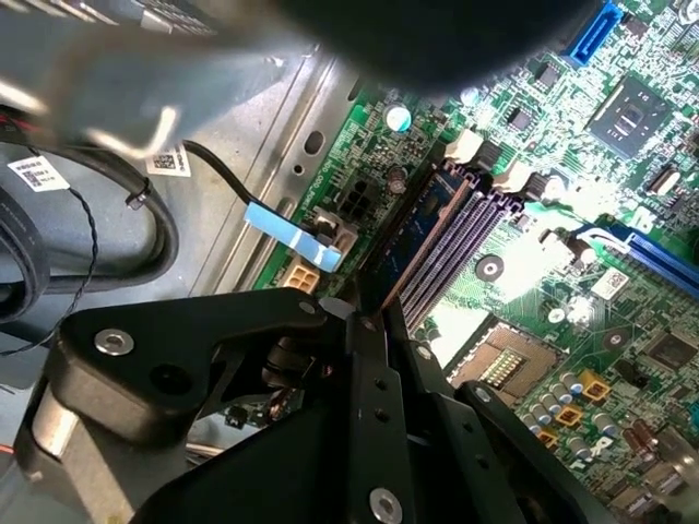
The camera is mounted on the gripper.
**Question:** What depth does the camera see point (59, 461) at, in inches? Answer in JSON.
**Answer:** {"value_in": 2.6}

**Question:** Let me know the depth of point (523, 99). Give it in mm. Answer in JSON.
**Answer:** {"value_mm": 144}

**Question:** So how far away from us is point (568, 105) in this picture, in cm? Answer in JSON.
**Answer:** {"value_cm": 14.6}

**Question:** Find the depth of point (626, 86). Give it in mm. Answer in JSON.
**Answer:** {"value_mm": 144}

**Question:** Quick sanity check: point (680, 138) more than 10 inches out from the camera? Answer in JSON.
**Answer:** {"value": false}

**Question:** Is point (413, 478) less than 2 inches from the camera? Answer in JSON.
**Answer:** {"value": false}

